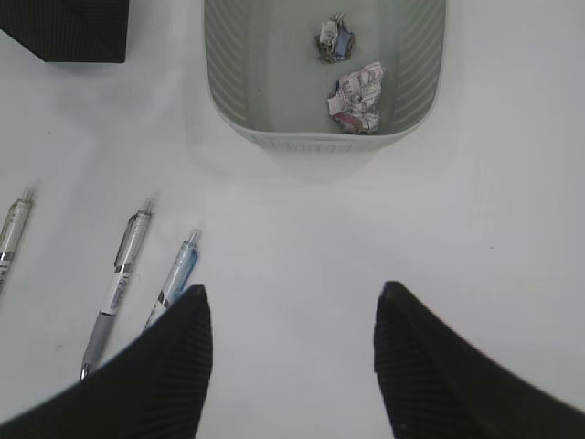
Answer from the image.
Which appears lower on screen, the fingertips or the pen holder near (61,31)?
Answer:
The fingertips.
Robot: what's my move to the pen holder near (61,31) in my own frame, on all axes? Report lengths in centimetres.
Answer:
16.5 centimeters to the left, 4.9 centimeters up, 26.5 centimeters forward.
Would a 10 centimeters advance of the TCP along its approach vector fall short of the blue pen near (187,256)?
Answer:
Yep.
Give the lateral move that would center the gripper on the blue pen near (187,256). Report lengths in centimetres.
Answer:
7.9 centimeters to the left.
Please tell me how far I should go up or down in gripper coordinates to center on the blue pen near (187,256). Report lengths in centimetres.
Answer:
11.5 centimeters down.
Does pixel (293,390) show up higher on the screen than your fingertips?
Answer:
Nope.
